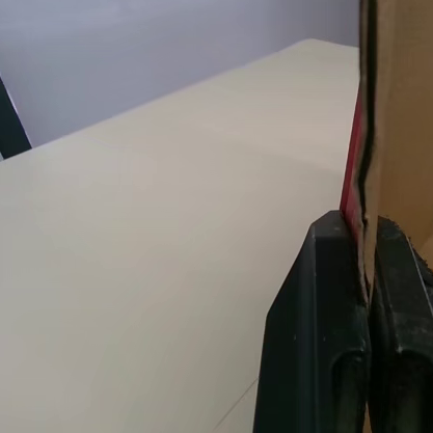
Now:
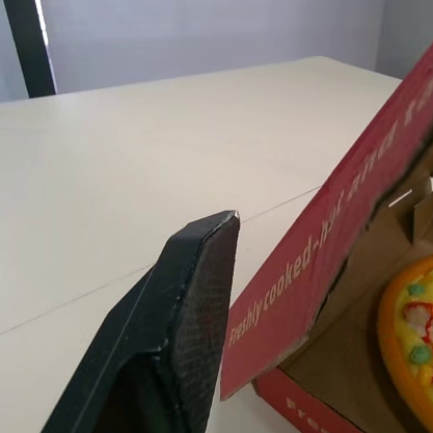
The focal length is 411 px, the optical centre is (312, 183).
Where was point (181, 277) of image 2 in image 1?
on the gripper
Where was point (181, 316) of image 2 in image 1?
on the gripper
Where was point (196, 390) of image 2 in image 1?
on the gripper
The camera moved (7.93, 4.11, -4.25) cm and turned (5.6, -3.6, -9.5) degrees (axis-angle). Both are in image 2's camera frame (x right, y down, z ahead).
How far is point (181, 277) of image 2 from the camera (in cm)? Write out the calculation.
Same point in image 1: it moves with the camera, so can't triangulate
Estimated depth ~ 6.7 cm
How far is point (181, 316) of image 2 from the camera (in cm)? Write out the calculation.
Same point in image 1: it moves with the camera, so can't triangulate
Estimated depth ~ 6.2 cm
